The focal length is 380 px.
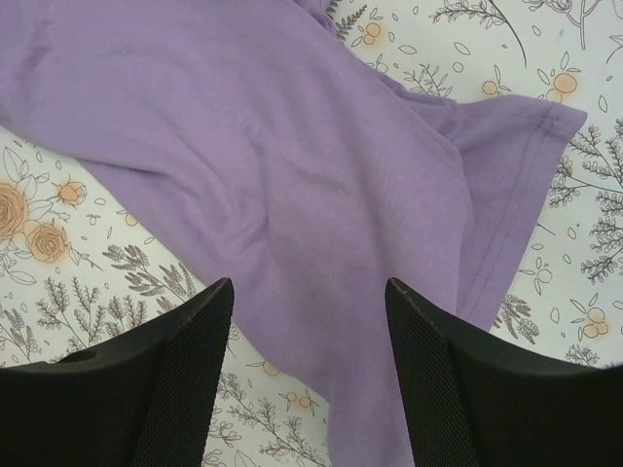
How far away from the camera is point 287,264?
23.9 centimetres

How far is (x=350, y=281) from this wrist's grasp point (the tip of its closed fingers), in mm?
90

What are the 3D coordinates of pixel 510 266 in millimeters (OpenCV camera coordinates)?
(116, 17, 223)

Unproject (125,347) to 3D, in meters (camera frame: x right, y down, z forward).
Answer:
(-0.040, 0.024, 0.081)

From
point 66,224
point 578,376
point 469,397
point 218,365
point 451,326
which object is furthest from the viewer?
point 66,224

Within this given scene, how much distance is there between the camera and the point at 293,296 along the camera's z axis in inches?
9.44

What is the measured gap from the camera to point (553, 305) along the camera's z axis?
22.3 centimetres

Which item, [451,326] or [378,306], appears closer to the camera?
[451,326]

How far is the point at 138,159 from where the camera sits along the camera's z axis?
24.8 centimetres

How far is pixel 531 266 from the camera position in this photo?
0.737 ft

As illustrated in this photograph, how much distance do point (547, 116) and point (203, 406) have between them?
0.229 m

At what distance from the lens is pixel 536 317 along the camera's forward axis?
0.737 ft

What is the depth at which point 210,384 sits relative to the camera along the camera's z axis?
0.388 feet

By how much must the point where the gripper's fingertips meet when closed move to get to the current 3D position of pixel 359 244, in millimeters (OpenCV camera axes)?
(31, -15, 85)

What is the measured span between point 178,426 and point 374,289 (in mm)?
159

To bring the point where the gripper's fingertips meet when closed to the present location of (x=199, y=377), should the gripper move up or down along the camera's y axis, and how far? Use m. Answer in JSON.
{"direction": "down", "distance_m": 0.020}

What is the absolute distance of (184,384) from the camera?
96 mm

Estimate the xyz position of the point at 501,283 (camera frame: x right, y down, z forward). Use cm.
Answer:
(11.1, 2.7, 22.3)

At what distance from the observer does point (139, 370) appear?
7.1cm

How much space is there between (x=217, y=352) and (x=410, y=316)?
6.4 centimetres

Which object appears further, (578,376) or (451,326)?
(451,326)

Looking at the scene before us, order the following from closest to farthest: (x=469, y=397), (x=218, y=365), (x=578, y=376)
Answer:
(x=578, y=376), (x=469, y=397), (x=218, y=365)

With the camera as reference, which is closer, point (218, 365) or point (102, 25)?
point (218, 365)

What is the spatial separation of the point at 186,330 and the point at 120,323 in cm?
18.8

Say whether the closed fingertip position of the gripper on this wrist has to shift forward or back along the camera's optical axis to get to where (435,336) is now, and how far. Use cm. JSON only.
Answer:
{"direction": "back", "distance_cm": 5.9}

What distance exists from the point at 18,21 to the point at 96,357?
0.970ft

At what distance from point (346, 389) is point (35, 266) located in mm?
225
